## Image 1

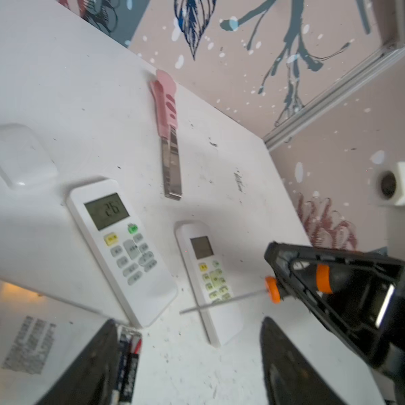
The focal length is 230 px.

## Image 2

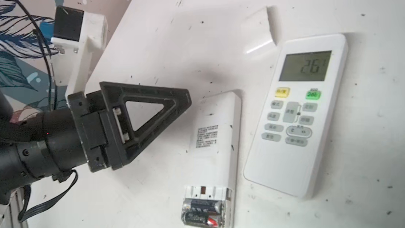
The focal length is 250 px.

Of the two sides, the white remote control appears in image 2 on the right.
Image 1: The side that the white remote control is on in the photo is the left.
